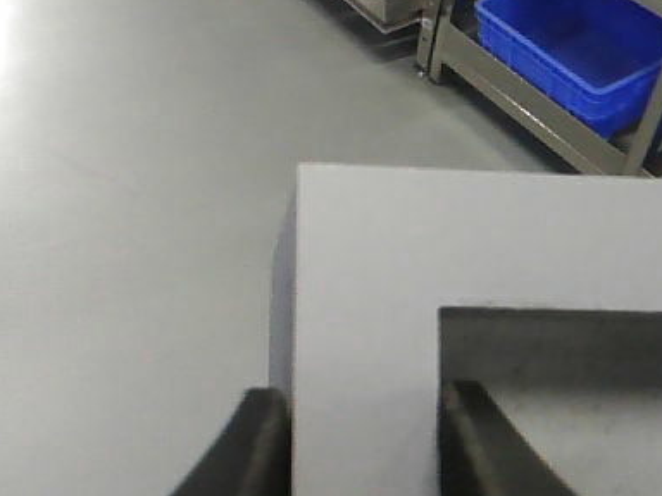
lens-to-point (480, 85) distance: 2.00 m.
depth to point (638, 23): 1.89 m.
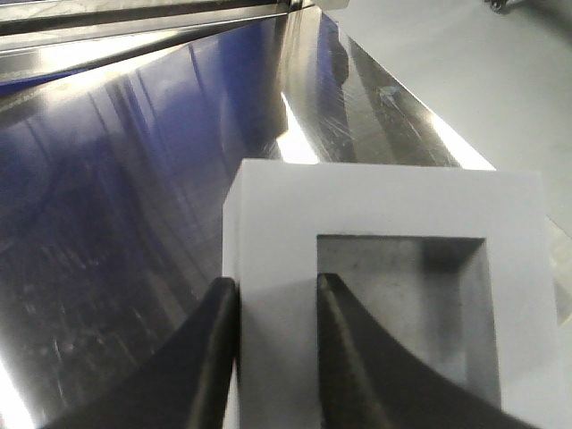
lens-to-point (63, 80) distance: 0.53 m.
depth to point (508, 90): 1.94 m.
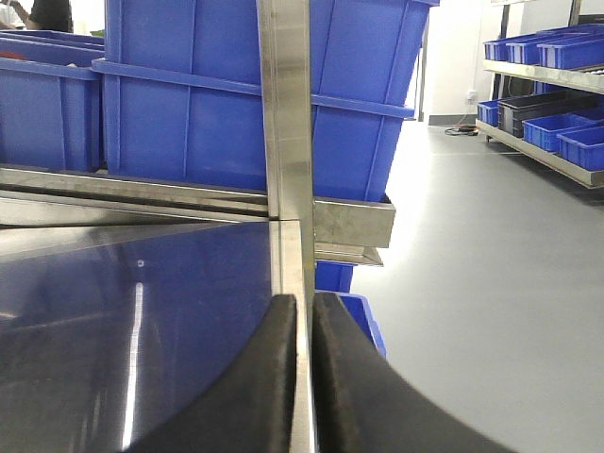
lens-to-point (54, 74) distance: 0.67 m.
depth to point (580, 74): 2.92 m.
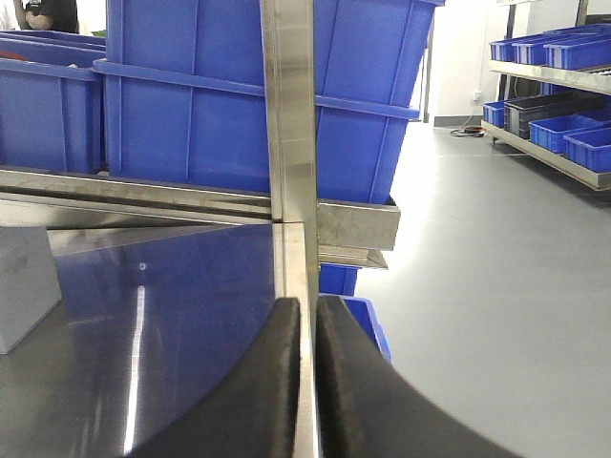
lens-to-point (363, 84) distance: 0.70 m.
depth to point (555, 418): 1.36 m.
